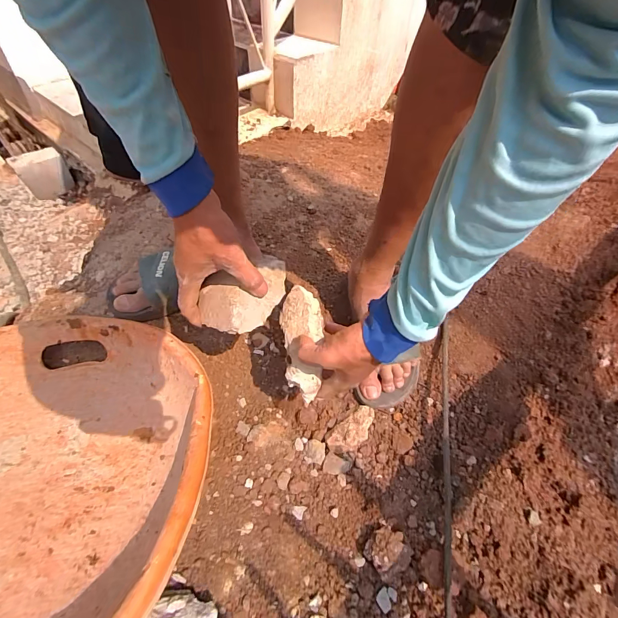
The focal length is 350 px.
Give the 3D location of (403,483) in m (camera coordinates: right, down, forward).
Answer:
(0.126, 0.232, 0.459)

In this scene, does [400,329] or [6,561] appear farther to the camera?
[6,561]

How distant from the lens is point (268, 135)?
1325mm

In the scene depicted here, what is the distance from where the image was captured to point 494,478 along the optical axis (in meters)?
0.467

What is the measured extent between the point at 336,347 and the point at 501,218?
0.187 metres

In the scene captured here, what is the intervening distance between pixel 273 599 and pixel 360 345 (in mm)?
288

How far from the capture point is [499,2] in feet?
0.787

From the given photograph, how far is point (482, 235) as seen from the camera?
240 mm

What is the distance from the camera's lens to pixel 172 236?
705 millimetres

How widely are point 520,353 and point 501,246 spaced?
0.395 metres

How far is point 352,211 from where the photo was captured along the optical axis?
2.660 feet

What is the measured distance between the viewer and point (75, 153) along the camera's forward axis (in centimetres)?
148.9

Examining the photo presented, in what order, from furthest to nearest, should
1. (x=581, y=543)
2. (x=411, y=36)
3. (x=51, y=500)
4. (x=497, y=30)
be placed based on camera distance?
1. (x=411, y=36)
2. (x=581, y=543)
3. (x=51, y=500)
4. (x=497, y=30)

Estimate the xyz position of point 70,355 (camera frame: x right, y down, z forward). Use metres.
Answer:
(-0.358, 0.070, 0.519)

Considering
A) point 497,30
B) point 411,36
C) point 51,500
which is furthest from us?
point 411,36

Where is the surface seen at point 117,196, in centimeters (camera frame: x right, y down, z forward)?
(-70.8, -41.6, 127.9)

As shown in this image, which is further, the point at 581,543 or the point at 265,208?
the point at 265,208

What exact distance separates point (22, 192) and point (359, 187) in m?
1.494

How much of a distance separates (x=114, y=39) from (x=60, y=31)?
34 millimetres

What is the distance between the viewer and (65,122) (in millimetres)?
1524

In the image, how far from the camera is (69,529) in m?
0.379

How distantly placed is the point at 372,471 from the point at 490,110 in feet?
1.410

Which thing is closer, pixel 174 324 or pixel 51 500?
pixel 51 500
